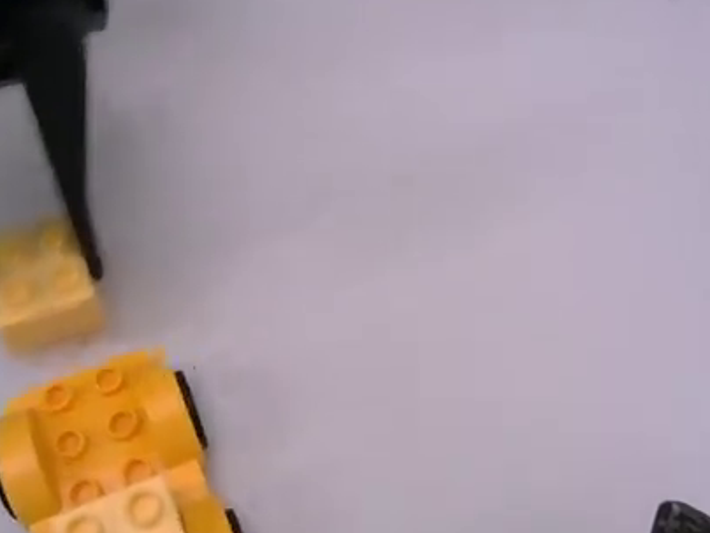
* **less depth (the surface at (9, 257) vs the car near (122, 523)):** The car near (122, 523).
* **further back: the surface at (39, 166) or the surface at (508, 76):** The surface at (508, 76).
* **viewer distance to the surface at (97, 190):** 11 in.
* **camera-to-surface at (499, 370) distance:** 10 in.
